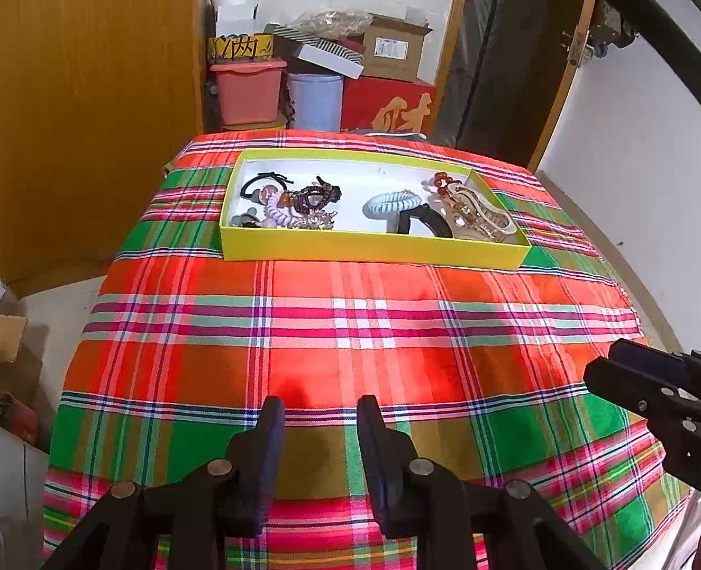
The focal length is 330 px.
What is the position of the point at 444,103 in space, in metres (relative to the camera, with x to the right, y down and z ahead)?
(0.553, -1.046, 1.612)

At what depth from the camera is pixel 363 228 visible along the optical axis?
29.9 centimetres

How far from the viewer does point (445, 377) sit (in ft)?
0.680

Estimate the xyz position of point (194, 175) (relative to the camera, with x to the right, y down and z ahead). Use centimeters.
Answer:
(-17.9, -13.3, 33.7)

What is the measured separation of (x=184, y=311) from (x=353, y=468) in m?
0.154

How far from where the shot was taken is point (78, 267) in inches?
29.41

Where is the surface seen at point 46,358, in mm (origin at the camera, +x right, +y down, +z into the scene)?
(-850, 180, 596)

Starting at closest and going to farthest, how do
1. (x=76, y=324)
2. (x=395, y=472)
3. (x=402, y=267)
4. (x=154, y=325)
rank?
1. (x=395, y=472)
2. (x=154, y=325)
3. (x=402, y=267)
4. (x=76, y=324)

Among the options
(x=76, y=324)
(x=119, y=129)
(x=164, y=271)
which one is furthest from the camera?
(x=76, y=324)

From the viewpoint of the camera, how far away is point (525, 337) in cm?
24.3

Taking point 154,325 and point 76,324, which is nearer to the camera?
point 154,325

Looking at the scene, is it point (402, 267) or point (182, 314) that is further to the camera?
point (402, 267)

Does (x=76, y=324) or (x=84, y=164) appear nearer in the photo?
(x=84, y=164)

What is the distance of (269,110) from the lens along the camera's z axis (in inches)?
35.32

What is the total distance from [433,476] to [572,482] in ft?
0.614

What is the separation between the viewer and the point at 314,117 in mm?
993

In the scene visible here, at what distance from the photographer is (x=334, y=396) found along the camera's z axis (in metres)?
0.187

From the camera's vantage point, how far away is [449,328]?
23.6 cm

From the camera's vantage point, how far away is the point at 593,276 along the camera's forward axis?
333 mm

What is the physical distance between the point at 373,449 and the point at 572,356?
0.248 meters

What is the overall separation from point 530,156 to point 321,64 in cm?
87.8

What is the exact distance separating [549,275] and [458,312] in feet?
0.494

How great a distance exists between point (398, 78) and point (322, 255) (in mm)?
1125
